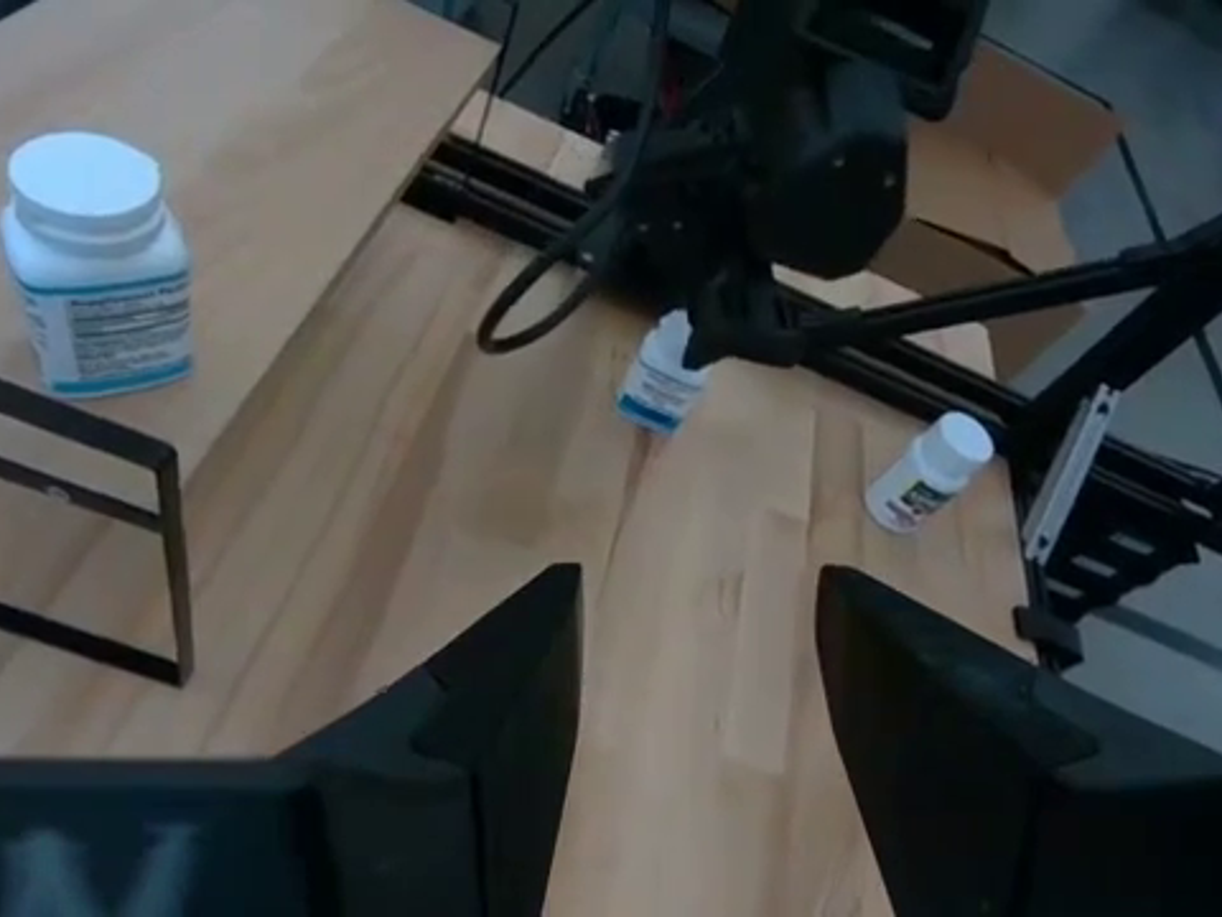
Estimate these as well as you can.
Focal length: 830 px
Question: Estimate the offset from the camera to the white bottle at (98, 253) in m, expressed along x right, y down, z forward.
Answer: [-0.166, -0.065, 0.251]

